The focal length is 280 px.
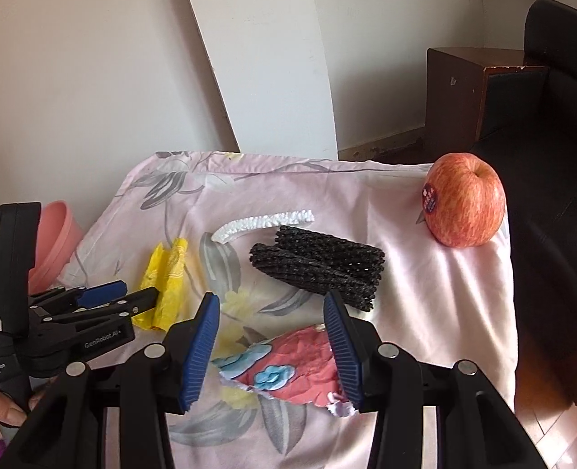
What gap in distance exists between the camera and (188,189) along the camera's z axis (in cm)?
35.0

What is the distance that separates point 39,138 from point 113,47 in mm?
337

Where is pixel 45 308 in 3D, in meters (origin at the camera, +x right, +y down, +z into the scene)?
(-0.192, 0.062, 0.152)

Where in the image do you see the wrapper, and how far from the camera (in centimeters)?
[288, 373], 14.4 centimeters

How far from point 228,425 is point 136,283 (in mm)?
179

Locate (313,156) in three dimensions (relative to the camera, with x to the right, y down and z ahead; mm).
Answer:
(72, -222, 768)

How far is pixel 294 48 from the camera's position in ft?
1.771

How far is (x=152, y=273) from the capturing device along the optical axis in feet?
0.803

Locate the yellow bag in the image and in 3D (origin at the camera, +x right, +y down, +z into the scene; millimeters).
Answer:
[168, 279], at (-107, 41, 231)

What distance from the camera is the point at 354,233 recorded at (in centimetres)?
25.6

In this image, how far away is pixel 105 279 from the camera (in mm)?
271

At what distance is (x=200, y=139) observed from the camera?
2.400ft

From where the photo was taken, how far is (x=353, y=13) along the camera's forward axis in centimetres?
69.6

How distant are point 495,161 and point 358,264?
1.824 feet

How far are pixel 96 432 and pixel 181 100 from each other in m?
0.750

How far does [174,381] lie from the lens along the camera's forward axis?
0.068m

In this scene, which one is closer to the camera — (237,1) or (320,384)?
(320,384)

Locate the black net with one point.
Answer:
(324, 265)

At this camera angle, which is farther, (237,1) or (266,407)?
(237,1)

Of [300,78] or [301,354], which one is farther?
[300,78]
